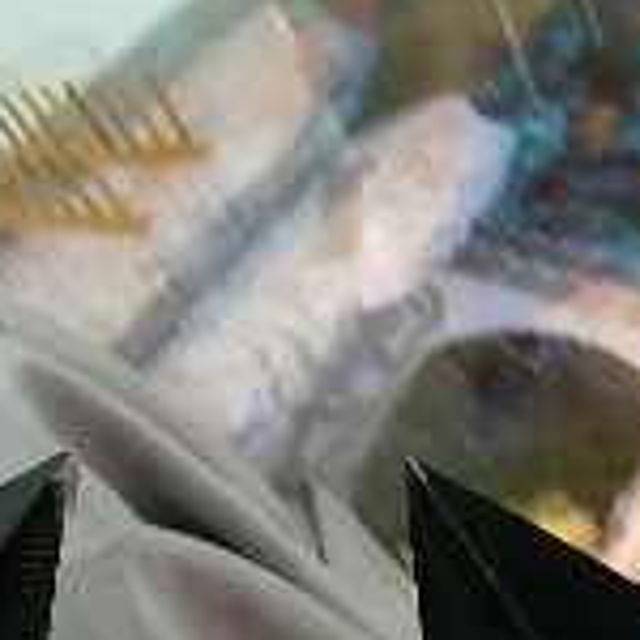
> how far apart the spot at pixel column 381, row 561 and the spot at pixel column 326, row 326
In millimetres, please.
206 millimetres
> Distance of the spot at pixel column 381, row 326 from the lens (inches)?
25.3 inches
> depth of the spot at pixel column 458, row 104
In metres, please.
0.805 metres
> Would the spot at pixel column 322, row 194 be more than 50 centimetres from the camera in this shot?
Yes
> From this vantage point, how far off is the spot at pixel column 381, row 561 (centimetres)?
50.1 centimetres
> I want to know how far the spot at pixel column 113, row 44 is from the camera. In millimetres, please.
1366 millimetres
